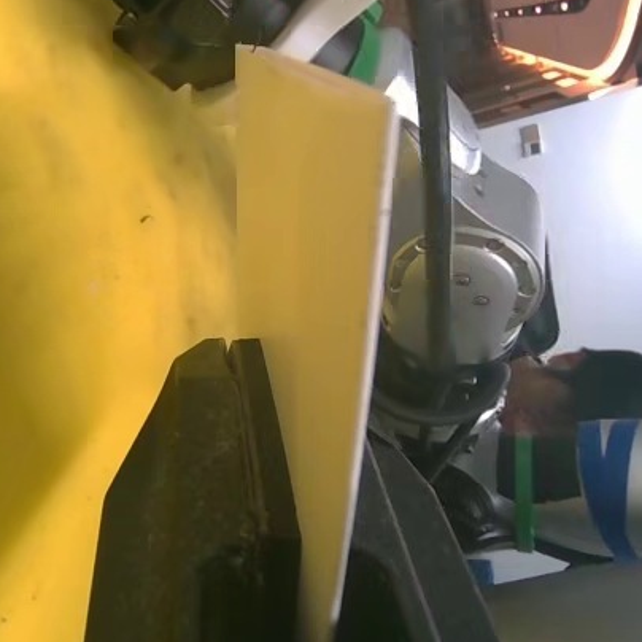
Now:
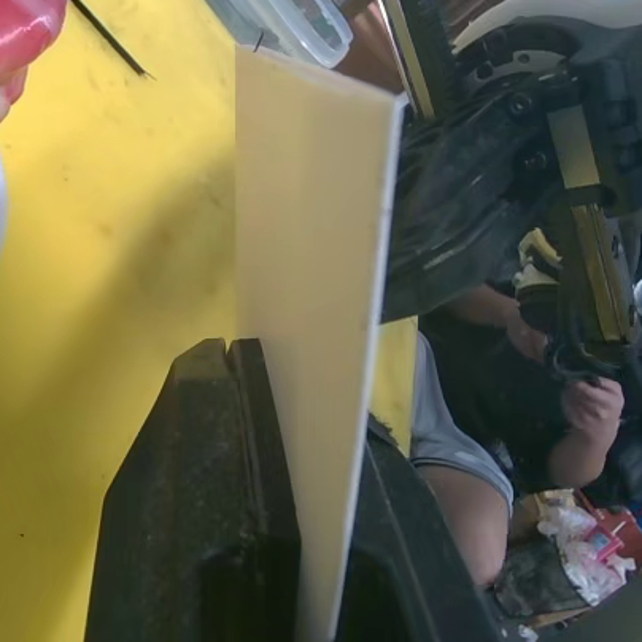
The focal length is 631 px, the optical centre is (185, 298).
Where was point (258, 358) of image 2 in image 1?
on the gripper
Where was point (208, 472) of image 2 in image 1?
on the gripper
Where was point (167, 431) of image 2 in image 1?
on the gripper
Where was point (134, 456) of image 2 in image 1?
on the gripper
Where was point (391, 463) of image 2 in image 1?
on the gripper
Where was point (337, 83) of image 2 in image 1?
on the gripper
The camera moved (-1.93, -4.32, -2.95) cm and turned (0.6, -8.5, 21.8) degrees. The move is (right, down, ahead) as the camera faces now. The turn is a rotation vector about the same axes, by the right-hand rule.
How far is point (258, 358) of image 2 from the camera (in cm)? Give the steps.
Match in image 1: it moves with the camera, so can't triangulate
Depth ≈ 7.6 cm
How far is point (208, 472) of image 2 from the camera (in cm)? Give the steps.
Match in image 1: it moves with the camera, so can't triangulate
Depth ≈ 6.0 cm
